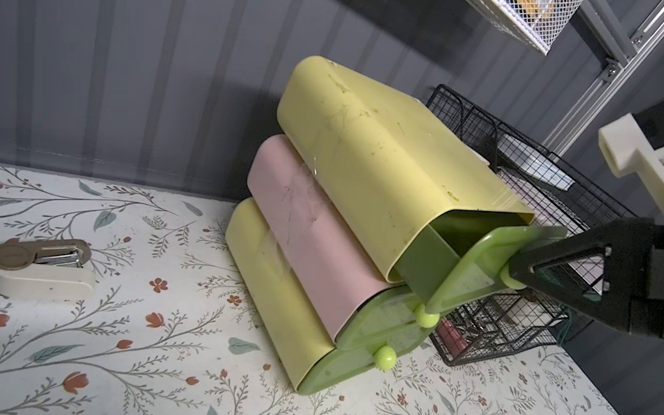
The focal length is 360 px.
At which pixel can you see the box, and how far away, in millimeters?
(382, 154), 259 millimeters

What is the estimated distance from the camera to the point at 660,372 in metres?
0.593

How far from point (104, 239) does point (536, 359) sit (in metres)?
0.654

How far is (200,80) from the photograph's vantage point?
44.1 cm

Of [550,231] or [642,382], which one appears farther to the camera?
[642,382]

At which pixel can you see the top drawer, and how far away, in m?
(469, 266), 0.223 m

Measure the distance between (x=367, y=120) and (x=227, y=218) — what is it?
0.272m

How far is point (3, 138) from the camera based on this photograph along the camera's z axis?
0.400 metres

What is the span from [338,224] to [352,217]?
0.084 ft

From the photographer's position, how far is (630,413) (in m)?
0.615

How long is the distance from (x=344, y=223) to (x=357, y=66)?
0.940 ft

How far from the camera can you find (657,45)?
686 mm

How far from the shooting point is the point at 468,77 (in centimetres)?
59.7

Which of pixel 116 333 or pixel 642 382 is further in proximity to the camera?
pixel 642 382

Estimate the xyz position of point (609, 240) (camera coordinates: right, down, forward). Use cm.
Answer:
(17.5, 2.0, 21.6)

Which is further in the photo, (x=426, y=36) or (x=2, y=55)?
(x=426, y=36)

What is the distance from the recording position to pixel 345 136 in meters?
0.279

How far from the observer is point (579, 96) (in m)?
0.747

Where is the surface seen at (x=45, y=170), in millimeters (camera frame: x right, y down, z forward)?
(-313, -35, 416)
